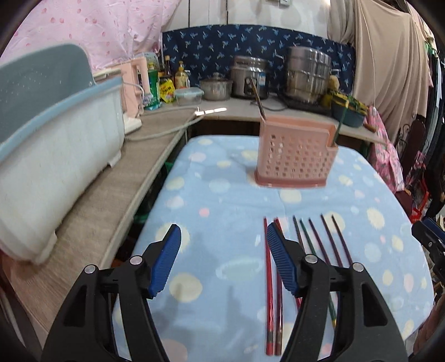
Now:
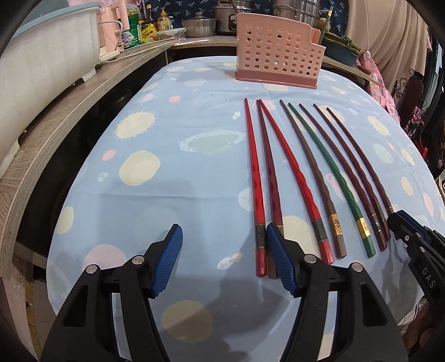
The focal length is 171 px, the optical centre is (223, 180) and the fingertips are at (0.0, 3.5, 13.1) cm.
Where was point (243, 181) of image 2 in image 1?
[261, 302]
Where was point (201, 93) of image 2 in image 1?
[227, 208]
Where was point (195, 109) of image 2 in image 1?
[224, 229]
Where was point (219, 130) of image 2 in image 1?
[244, 257]
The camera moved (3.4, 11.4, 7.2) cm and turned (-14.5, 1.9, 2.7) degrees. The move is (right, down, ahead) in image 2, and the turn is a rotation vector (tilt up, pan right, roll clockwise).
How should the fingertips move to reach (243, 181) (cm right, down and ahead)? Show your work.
Same point in image 1: (261, 302)
Lens distortion: too large to triangulate
Depth by eye: about 15.5 cm
Right of the camera = (x - centre x) * depth / focal length = (243 - 223) * 15.5 / 171 = 1.8 cm
Down from the camera = (y - centre y) * depth / focal length = (181 - 180) * 15.5 / 171 = 0.1 cm
From the fingertips = (right, down, depth) - fingertips = (1.8, 0.1, 15.5) - (0.0, 3.5, 13.1) = (1.8, -3.4, 2.4) cm
Is that point where the fingertips would close? no
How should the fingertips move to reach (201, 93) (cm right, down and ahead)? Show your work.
Same point in image 1: (227, 208)
Lens distortion: too large to triangulate
Depth by eye: about 26.3 cm
Right of the camera: about -3.7 cm
Down from the camera: about -14.7 cm
From the fingertips = (right, down, depth) - fingertips = (-3.7, -14.7, 26.3) - (0.0, 3.5, 13.1) = (-3.7, -18.2, 13.2) cm
Is that point where the fingertips would close? no
